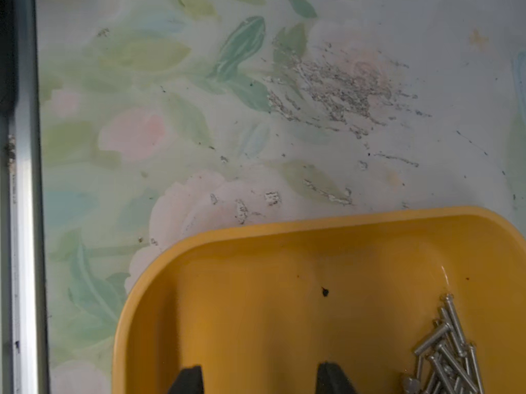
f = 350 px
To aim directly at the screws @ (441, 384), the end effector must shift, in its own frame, down.
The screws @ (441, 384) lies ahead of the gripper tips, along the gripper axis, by 4 in.
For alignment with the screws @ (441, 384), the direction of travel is right.
